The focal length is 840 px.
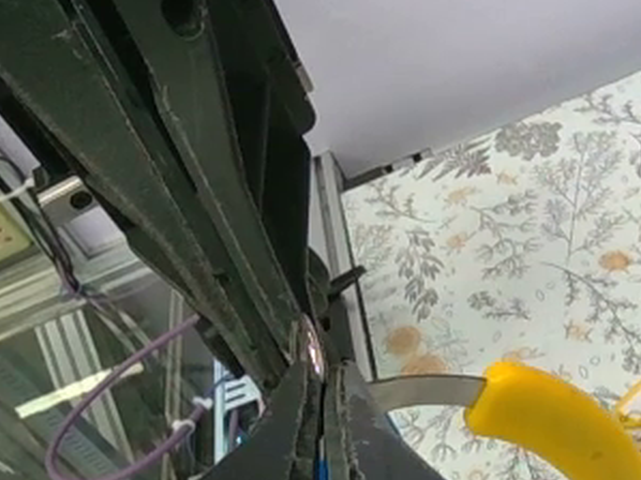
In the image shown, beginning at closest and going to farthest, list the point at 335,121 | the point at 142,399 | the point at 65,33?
the point at 65,33
the point at 142,399
the point at 335,121

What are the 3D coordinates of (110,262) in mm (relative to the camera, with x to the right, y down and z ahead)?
(-218, 24, 875)

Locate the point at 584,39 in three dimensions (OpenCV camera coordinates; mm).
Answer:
(251, -190, 801)

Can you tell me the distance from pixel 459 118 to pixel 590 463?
687 mm

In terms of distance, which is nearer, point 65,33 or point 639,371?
point 65,33

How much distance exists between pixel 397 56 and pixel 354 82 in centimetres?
4.7

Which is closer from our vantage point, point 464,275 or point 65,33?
point 65,33

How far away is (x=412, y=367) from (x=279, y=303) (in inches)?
17.62

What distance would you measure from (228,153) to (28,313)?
0.772 metres

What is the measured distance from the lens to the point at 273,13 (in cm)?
20.6

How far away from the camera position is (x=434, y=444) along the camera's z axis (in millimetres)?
547

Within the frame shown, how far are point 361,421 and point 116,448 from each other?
0.604m

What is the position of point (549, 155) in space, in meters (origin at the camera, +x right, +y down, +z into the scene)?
(0.195, -0.071, 0.714)

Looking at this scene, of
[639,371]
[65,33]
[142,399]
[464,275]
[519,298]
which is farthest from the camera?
[142,399]

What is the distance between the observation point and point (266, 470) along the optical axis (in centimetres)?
9.2

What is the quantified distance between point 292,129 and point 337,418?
0.400ft

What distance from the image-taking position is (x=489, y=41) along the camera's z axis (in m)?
0.794

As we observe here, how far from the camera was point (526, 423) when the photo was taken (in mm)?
172

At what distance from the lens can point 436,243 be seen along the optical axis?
2.265ft

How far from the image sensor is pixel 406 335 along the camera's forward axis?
0.630 meters

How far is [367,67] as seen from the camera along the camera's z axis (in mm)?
799

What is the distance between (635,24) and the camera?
0.796 m

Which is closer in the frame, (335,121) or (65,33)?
(65,33)
